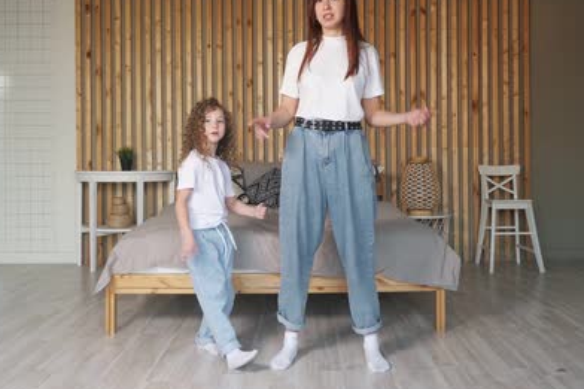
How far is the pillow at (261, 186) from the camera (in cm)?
445.3
